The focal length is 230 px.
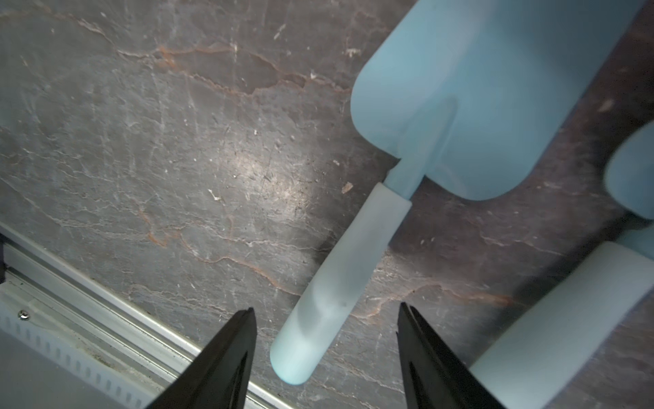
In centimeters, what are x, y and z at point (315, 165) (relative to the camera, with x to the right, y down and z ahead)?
(-0.3, -1.6, 11.3)

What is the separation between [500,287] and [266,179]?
0.423ft

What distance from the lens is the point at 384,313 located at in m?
0.132

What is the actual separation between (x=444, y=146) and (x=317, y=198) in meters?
0.062

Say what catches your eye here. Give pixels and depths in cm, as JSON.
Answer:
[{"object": "light blue shovel", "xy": [477, 89], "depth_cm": 9.1}]

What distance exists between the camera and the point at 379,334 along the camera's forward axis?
137mm

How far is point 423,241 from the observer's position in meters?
0.114

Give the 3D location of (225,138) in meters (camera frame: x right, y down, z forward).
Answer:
(-0.050, -0.029, 0.118)

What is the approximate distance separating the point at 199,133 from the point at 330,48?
0.253ft

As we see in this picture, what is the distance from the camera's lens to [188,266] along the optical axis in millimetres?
151

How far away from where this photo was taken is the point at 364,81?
98 millimetres

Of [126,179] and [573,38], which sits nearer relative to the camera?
[573,38]

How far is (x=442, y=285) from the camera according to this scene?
11.9 centimetres

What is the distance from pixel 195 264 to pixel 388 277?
0.400ft

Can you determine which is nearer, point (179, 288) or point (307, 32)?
point (307, 32)

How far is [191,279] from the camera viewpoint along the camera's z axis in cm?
15.4

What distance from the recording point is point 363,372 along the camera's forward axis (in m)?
0.149
